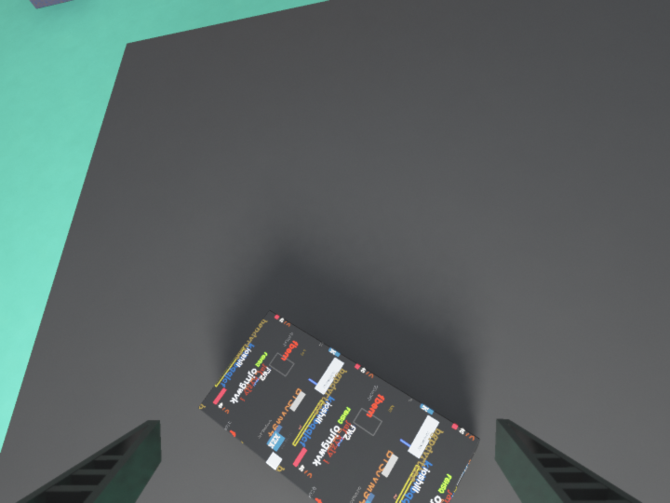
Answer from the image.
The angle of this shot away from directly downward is 32°.
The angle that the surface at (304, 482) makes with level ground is 0°.
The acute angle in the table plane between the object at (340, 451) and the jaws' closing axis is 35°.
